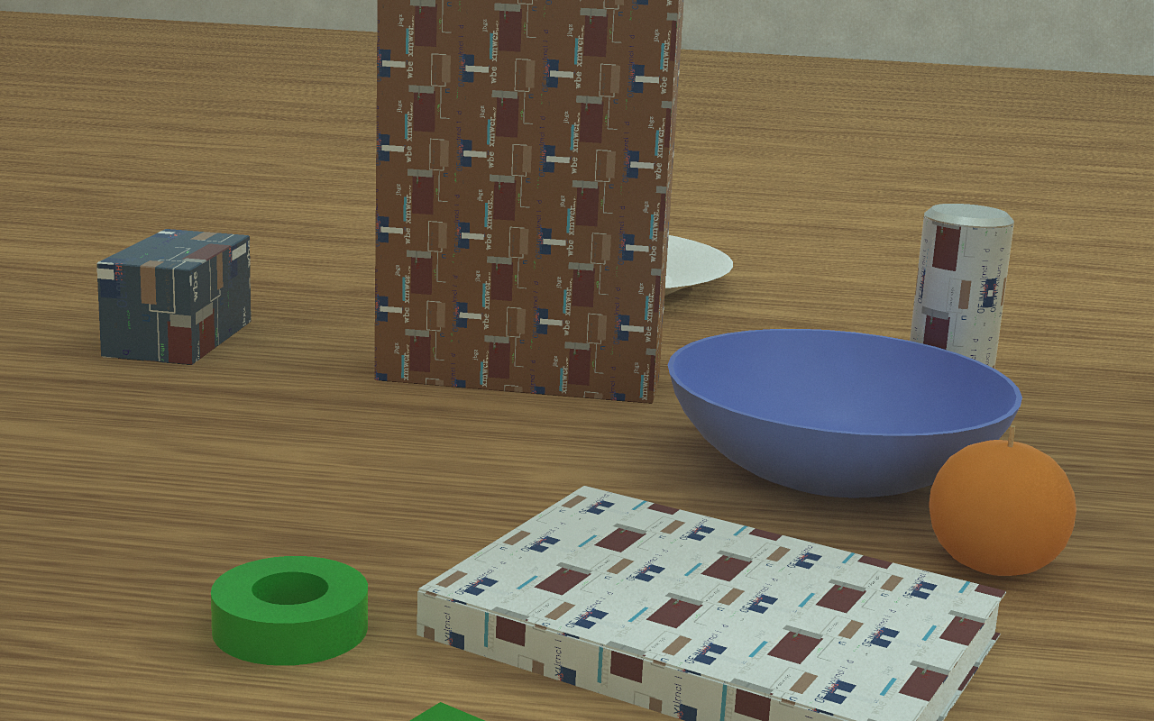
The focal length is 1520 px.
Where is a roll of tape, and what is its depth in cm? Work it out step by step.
Position in the image: (289, 625)
Endpoints: (211, 611), (367, 611)
Apparent size = 367 − 211 = 156 px
Actual size ≈ 6.3 cm
Depth = focal length × actual size / apparent size = 1520 × 6.3 / 156 = 61.4 cm
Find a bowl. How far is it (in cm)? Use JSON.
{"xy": [839, 399], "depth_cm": 92.5}
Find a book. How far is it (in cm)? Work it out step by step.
Position in the image: (712, 616)
Endpoints: (464, 560), (965, 685)
Apparent size = √((965 − 464)² + (685 − 560)²) = 516 px
Actual size ≈ 21.9 cm
Depth = focal length × actual size / apparent size = 1520 × 21.9 / 516 = 64.5 cm
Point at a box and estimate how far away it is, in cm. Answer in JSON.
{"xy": [174, 296], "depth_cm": 98.0}
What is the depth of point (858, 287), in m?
1.286
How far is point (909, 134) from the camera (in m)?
2.192
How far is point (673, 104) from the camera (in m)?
0.924
